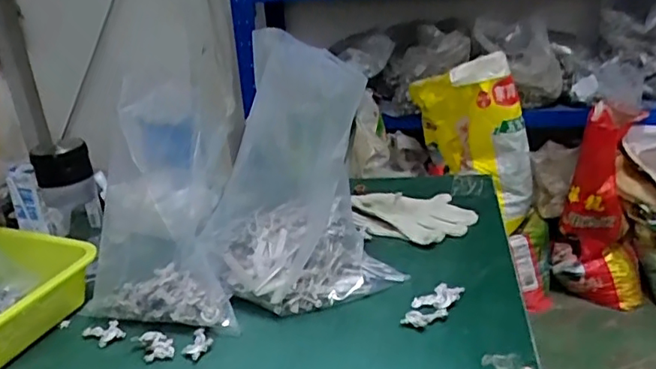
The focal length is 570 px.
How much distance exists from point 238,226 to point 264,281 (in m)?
0.10

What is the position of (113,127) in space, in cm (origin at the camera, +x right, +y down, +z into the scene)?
(-69.2, -18.5, 184.9)

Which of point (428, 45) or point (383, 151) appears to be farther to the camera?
point (428, 45)

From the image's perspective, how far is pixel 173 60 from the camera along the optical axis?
1560mm

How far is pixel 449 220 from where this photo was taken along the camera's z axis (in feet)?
2.69

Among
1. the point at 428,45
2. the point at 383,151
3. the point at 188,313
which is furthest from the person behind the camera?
the point at 428,45

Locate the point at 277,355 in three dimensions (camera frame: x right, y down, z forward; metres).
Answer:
(-0.052, 0.174, 0.585)

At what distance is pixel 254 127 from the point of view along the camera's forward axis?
2.296 feet

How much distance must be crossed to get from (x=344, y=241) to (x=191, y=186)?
0.33 m

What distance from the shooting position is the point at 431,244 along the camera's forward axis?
76.4 cm

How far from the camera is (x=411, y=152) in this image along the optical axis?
2078mm

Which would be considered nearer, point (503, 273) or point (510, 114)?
point (503, 273)

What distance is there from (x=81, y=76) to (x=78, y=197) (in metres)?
1.68

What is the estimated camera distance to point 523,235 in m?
1.85

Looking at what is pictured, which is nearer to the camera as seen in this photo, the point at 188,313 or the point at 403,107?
the point at 188,313

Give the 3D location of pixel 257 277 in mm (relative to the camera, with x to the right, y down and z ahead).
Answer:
(-83, 111, 679)

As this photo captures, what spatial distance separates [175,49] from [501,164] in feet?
3.48

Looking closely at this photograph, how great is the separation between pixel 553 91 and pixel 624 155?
33.3 cm

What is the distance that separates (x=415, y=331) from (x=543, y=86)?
1.66 metres

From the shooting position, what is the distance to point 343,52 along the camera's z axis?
7.654 ft

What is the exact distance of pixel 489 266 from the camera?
0.71 m

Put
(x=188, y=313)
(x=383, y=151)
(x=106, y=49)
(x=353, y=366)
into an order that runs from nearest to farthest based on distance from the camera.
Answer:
(x=353, y=366)
(x=188, y=313)
(x=383, y=151)
(x=106, y=49)

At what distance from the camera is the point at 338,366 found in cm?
56.5
